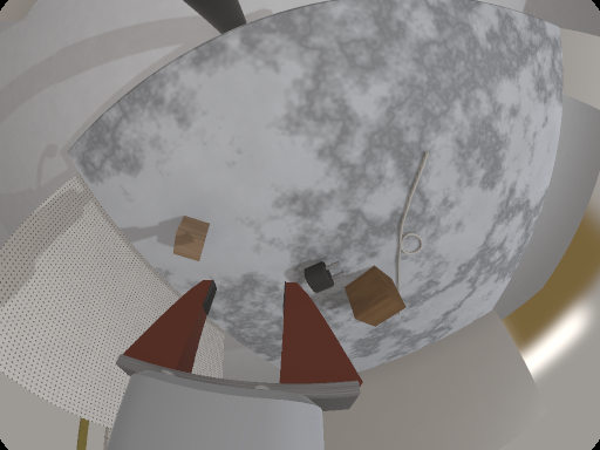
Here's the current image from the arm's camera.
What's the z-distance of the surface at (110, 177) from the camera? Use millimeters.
That's 157 mm.
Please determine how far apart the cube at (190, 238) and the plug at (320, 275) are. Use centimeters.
My estimate is 13.2 cm.
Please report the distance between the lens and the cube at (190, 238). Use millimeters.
Looks like 178 mm.
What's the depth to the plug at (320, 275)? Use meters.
0.232 m, roughly.
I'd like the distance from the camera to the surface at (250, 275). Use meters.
Roughly 0.251 m.
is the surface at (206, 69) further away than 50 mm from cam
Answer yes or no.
Yes.
